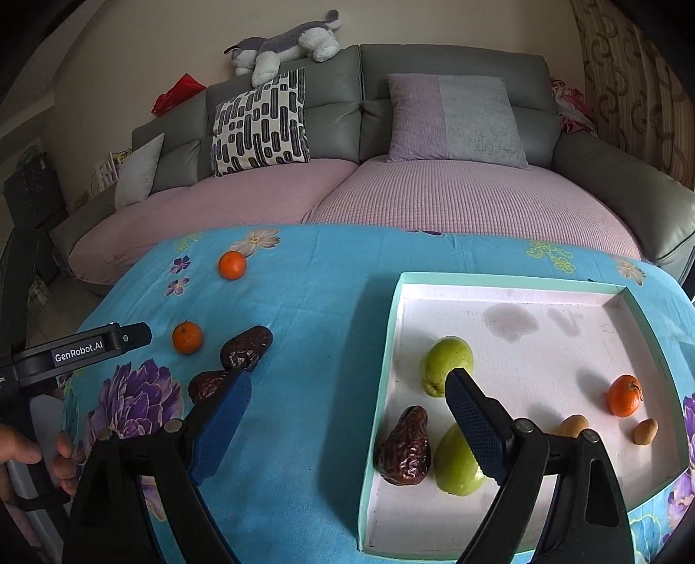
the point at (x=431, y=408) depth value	16.8 cm
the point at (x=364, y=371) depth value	20.3 cm
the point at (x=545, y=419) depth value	13.8 cm
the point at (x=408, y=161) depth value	61.0 cm
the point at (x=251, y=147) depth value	71.7 cm
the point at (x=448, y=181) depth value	46.6 cm
